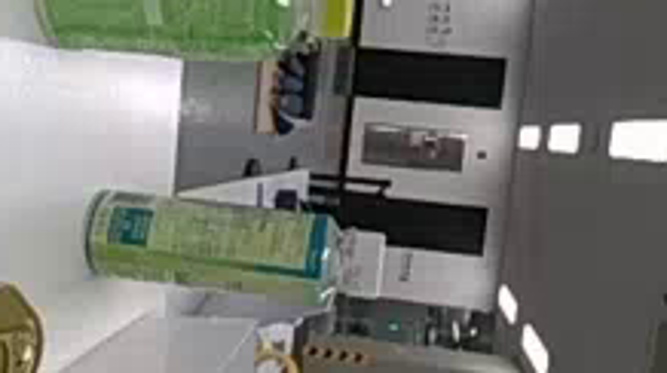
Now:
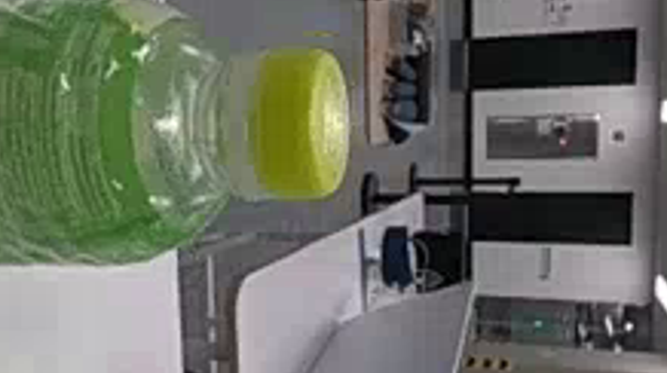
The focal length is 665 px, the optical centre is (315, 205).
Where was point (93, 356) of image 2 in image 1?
[137, 172]
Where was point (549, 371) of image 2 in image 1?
[399, 365]
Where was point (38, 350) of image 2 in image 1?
[118, 153]
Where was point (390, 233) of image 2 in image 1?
[281, 195]
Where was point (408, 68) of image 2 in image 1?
[298, 65]
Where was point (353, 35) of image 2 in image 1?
hidden
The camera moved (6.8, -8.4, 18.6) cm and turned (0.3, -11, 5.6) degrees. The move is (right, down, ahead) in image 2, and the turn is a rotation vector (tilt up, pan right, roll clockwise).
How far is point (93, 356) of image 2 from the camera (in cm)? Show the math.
Match in image 1: (137, 172)
Lens distortion: small
Corrected for the turn = (137, 172) rotated by (-0.3, 11, -5.6) degrees = (266, 187)
Shift in x = 266 - 93 = 173 px
Pixels from centre = 266 - 315 = -49 px
Depth = (focal length * move right - pixels from centre * move ahead) / shift = (665 * 6.8 - (-49) * 18.6) / 173 = (4522 - (-911.4)) / 173 = 5433.4 / 173 = 31.4 cm
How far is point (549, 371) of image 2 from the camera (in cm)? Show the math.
Match in image 1: (399, 365)
Lens distortion: small
Corrected for the turn = (399, 365) rotated by (-0.3, 11, -5.6) degrees = (550, 360)
Shift in y = 360 - 371 = -11 px
Pixels from centre = 360 - 205 = 155 px
Depth = (focal length * move down - pixels from centre * move ahead) / shift = (665 * (-8.4) - 155 * 18.6) / (-11) = (-5586 - 2883) / (-11) = -8469 / (-11) = 769.9 cm
